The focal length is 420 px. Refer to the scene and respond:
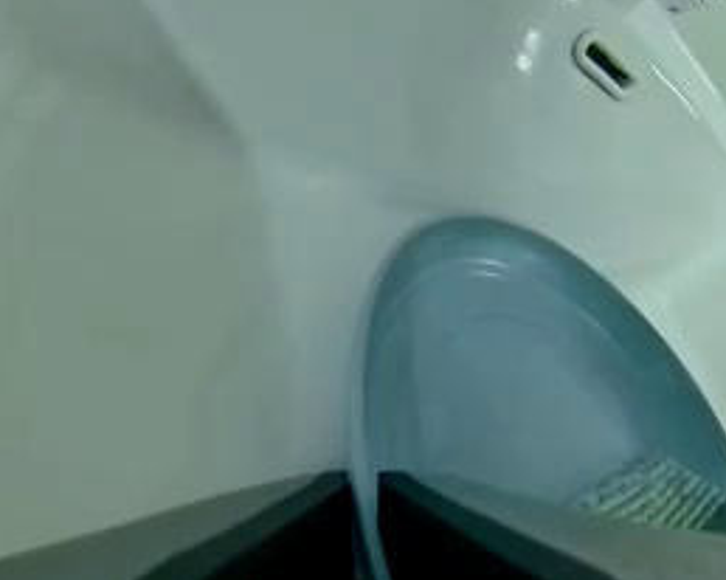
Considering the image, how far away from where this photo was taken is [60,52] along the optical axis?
11.1cm

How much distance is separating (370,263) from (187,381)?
0.279 feet

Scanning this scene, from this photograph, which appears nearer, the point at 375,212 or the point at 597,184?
the point at 375,212

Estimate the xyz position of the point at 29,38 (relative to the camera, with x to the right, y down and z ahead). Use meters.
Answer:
(-0.109, -0.081, 0.103)

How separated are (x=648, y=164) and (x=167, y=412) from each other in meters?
0.283

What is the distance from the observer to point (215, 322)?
0.130 m

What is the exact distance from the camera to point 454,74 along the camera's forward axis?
16.3cm

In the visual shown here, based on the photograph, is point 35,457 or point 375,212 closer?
point 35,457

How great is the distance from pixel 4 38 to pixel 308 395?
0.156 metres

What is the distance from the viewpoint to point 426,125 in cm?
17.6

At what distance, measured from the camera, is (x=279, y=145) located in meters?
0.163

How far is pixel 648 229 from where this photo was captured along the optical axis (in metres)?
0.273

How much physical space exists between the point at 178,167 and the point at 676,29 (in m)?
0.347

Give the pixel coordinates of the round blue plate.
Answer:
[521,381]

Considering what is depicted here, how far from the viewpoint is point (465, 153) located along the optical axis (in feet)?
0.629

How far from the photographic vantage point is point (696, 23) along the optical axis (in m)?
0.247

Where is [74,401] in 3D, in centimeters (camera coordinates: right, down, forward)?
(-7.2, 2.9, 9.3)

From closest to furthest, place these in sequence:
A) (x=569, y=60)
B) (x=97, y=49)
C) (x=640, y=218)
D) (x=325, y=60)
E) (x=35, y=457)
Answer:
(x=35, y=457), (x=97, y=49), (x=325, y=60), (x=569, y=60), (x=640, y=218)
